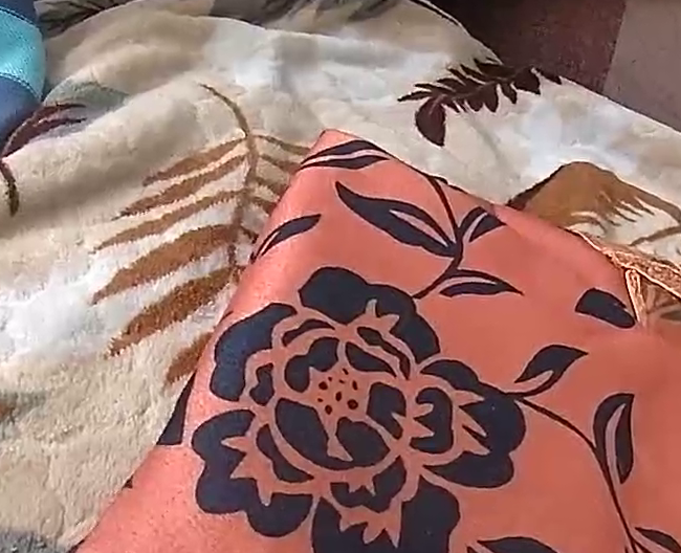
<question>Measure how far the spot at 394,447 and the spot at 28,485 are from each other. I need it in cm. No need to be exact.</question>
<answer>9</answer>
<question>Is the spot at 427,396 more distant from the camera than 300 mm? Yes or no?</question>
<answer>No.</answer>
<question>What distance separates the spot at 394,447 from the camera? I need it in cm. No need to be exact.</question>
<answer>13</answer>
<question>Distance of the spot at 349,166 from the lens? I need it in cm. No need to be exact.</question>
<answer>21</answer>
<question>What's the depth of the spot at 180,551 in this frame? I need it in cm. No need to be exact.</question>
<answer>11</answer>
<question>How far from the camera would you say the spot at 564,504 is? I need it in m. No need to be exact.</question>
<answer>0.14</answer>
